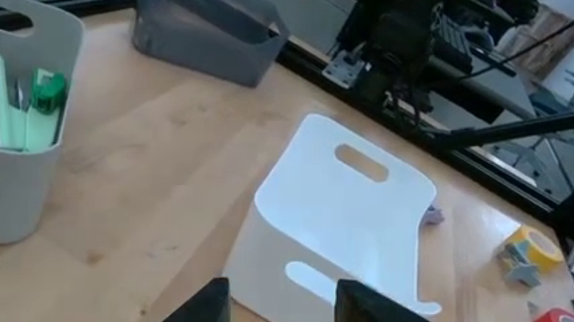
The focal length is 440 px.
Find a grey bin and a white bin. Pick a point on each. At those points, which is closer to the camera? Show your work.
Grey bin: at (211, 28), depth ≈ 53.1 cm
White bin: at (333, 220), depth ≈ 44.1 cm
Compare the depths: 44.1 < 53.1
Closer to the camera: white bin
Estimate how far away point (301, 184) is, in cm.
44.9
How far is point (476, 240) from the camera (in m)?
0.546
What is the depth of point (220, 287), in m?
0.100
